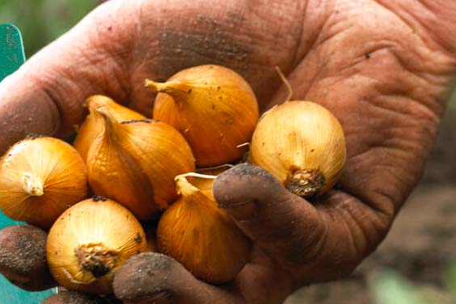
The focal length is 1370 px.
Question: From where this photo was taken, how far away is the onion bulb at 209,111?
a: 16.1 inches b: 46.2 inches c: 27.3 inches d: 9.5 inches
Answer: a

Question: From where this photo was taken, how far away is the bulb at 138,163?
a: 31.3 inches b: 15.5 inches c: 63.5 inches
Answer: b

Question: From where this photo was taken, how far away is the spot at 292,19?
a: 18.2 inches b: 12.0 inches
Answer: a

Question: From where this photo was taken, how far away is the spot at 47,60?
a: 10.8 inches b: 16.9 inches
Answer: b

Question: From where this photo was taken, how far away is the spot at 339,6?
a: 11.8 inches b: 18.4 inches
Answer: b

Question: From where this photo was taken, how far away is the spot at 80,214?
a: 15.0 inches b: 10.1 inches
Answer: a

